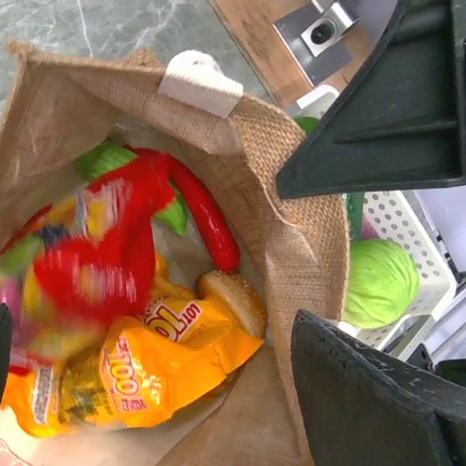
Compared to the orange snack packet seen at 168,371, is the blurred red packet seen at 94,259 more to the left or to the right in this photo?
left
With respect to the picture, does the blurred red packet seen at 94,259 head down or up to reach the orange snack packet seen at 168,371?
down
